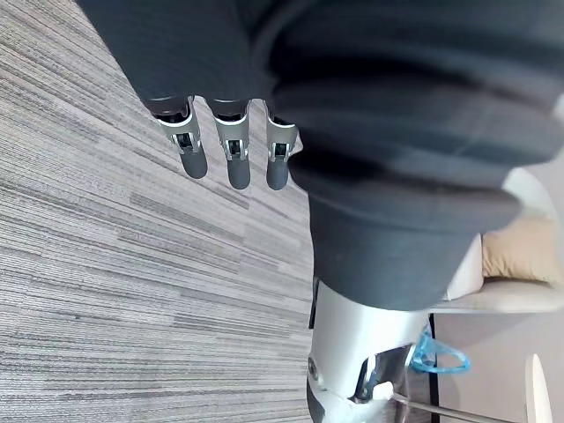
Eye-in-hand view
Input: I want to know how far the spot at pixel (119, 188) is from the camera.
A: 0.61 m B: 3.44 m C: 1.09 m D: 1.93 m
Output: A
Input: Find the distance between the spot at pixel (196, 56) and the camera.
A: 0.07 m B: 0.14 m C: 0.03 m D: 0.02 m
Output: A
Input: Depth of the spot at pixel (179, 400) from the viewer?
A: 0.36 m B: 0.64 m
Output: B
